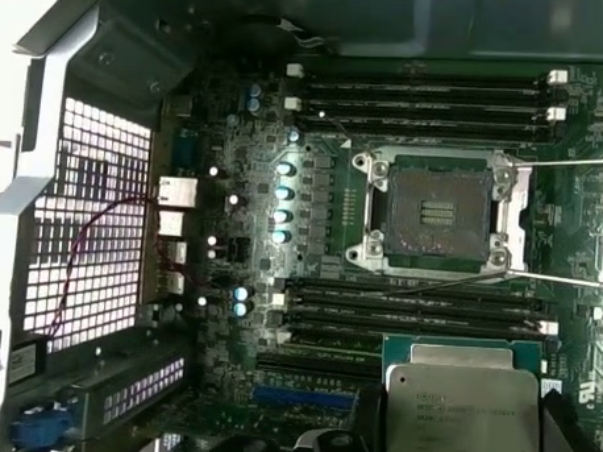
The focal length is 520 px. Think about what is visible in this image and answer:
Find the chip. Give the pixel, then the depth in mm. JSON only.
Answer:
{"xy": [460, 432], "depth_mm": 143}

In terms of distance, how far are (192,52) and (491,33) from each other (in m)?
0.146

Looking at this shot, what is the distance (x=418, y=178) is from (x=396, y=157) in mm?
16

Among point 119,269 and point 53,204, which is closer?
point 53,204

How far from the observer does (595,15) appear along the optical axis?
208 millimetres

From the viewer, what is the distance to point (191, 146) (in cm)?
30.4

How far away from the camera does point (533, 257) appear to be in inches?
10.25

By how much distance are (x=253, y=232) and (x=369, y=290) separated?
0.073 metres

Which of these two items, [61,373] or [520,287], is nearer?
[61,373]

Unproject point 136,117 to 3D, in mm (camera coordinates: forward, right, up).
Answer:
(263, -83, 54)

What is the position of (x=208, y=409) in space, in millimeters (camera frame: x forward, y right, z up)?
(270, -47, -92)

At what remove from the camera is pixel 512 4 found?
0.209 meters

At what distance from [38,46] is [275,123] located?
0.133 metres

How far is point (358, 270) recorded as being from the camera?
0.930 ft

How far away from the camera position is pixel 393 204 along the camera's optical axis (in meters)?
0.278

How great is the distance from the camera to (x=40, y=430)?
0.202 m

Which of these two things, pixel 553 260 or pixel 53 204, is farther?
pixel 553 260

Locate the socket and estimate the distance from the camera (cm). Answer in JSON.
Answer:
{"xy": [436, 214], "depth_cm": 27.3}

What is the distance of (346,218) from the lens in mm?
285
